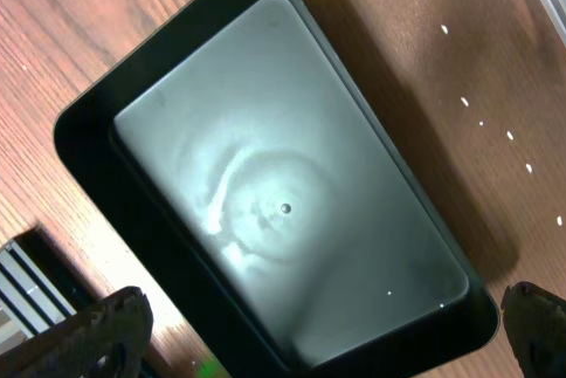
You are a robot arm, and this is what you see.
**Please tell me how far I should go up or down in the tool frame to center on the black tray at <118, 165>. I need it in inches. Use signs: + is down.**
1.9

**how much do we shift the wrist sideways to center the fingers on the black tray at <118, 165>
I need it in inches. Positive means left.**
5.9

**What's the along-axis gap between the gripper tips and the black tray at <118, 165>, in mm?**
181

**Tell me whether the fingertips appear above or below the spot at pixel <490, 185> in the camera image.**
below

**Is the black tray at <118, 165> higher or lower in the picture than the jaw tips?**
higher

